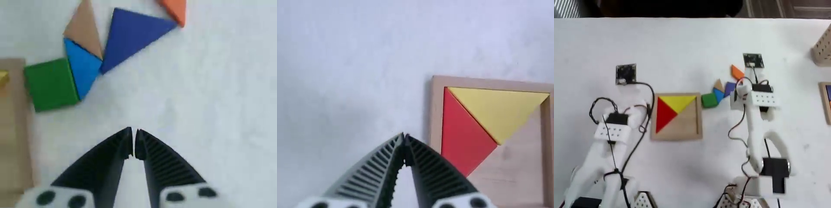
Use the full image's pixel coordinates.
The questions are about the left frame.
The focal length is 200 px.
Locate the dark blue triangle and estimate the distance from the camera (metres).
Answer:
(130,35), 0.153 metres

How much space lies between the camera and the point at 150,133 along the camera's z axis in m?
0.17

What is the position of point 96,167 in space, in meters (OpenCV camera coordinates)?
(-0.019, 0.031, 0.093)

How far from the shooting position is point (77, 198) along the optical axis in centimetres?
7.4

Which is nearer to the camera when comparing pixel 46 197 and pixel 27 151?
pixel 46 197

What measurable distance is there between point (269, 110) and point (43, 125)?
19.0cm

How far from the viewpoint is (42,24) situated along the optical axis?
0.517 feet

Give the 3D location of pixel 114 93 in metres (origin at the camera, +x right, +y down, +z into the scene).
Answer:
(-0.017, -0.006, 0.162)

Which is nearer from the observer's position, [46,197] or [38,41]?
[46,197]

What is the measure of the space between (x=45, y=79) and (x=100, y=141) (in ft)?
0.22

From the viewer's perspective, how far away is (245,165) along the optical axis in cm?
17.0

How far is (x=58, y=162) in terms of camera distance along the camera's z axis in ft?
0.58

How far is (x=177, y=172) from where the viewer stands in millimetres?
90

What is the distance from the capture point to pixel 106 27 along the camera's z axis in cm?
15.5

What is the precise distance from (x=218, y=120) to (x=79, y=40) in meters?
0.13

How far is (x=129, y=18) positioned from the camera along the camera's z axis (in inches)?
5.92

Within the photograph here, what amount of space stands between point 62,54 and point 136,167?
0.11m
